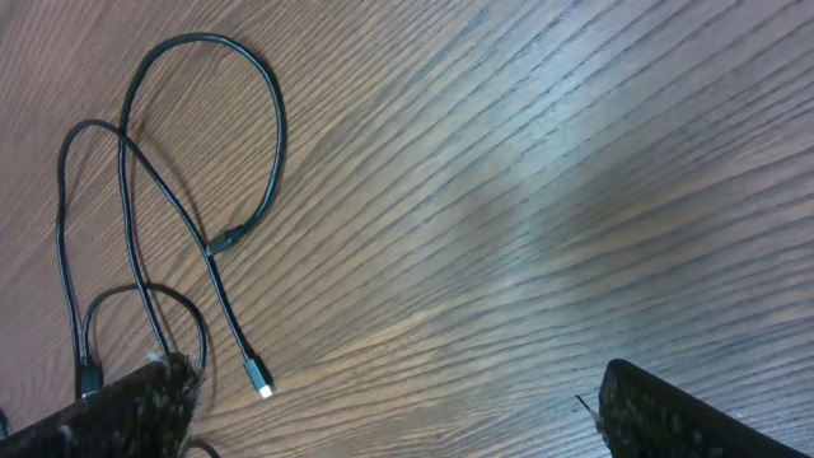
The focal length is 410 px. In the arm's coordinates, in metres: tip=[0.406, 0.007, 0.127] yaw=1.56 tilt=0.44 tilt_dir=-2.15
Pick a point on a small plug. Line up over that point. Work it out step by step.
Small plug: pixel (256, 369)
Going straight down, the gripper lands at: (498, 246)
Offset right in the picture: about -0.170 m
Offset up in the picture: about -0.109 m
Picture right, in the arm's axes = (cos(yaw), sin(yaw)) = (cos(1.56), sin(1.56)) = (0.011, 1.000)
Picture up, in the arm's axes = (-sin(yaw), cos(yaw)) = (-1.000, 0.011)
Move = offset right * picture right + offset up * picture up = -0.170 * (0.011, 1.000) + (-0.109) * (-1.000, 0.011) = (0.107, -0.171) m
Goal = tip + move = (0.406, 0.007) + (0.107, -0.171) = (0.513, -0.164) m
Length of the move = sqrt(0.107^2 + (-0.171)^2) = 0.202 m
Lined up before moving (within 0.02 m)? 0.202 >= 0.02, so no
